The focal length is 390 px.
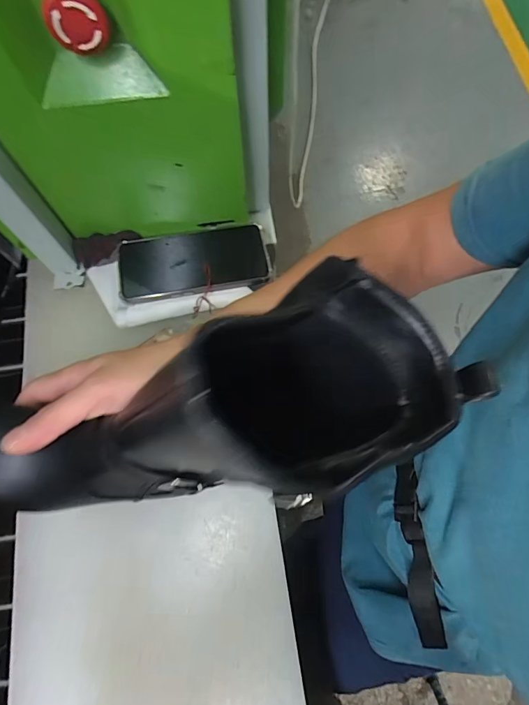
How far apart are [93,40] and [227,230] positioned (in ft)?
0.695

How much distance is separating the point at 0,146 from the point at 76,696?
1.481 ft

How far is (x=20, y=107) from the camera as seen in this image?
11.70 inches

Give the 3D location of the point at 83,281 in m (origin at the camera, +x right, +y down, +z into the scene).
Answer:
(-0.204, -0.079, 0.447)

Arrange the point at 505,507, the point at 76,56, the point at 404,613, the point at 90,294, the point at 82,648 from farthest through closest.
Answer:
the point at 90,294
the point at 404,613
the point at 82,648
the point at 76,56
the point at 505,507

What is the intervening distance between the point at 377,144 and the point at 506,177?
1.541 meters

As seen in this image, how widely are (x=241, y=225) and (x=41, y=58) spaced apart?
225 mm

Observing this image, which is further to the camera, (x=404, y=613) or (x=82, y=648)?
(x=404, y=613)

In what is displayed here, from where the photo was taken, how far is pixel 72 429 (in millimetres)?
272

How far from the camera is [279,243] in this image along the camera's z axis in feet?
4.924

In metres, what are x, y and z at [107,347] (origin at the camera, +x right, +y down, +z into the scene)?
(-0.167, -0.005, 0.422)

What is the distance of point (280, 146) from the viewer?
1334mm

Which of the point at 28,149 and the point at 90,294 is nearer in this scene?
the point at 28,149

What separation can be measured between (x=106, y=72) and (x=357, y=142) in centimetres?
146.8

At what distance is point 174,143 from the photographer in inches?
13.69

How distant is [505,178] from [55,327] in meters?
0.423

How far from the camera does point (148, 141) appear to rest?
342 millimetres

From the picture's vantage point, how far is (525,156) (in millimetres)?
266

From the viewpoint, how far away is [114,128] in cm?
32.4

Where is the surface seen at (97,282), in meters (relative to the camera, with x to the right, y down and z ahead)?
(-0.187, -0.078, 0.445)

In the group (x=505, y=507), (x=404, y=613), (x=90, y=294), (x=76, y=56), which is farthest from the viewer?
(x=90, y=294)

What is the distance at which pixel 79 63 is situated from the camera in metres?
0.289

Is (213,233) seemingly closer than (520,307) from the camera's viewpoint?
No
